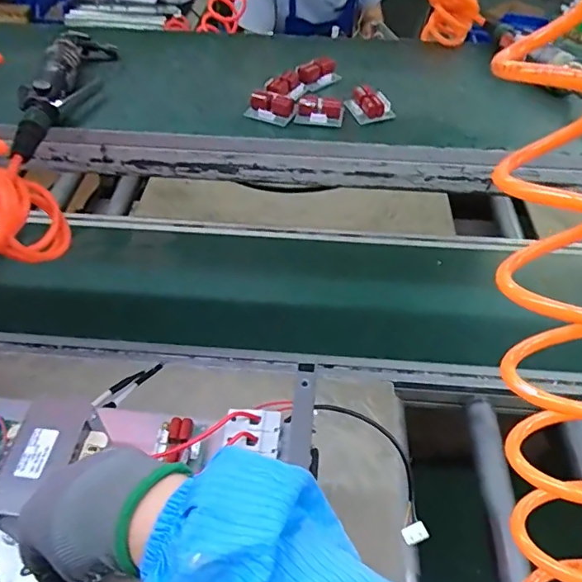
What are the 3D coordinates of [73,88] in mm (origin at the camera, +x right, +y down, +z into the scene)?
(-256, -237, 605)

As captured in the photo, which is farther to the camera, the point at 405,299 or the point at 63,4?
the point at 63,4

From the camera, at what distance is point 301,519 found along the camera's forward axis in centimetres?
28.8

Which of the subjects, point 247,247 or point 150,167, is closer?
point 150,167

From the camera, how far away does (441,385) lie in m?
0.835

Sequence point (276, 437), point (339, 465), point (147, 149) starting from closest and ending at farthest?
point (276, 437) < point (147, 149) < point (339, 465)

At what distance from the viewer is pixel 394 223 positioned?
3.594 ft

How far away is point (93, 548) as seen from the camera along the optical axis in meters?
0.273

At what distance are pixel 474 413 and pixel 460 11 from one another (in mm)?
604

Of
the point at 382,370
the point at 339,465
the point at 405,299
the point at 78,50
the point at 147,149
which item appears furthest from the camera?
the point at 405,299

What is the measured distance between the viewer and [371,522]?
0.700 meters

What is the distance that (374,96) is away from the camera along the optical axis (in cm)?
61.1

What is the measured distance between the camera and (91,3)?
1.572 meters

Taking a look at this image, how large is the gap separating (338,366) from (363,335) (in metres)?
0.173

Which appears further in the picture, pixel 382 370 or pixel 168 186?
pixel 168 186

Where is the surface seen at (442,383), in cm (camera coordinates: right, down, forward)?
(25.0, 15.3, 83.5)

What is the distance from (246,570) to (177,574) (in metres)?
0.032

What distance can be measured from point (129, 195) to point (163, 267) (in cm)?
21.3

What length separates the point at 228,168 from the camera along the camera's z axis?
61.1 cm

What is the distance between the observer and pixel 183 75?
0.652m

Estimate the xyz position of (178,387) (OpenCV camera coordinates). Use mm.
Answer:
(-184, 159, 821)

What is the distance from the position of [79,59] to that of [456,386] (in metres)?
0.724

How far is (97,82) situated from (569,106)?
1.882 feet
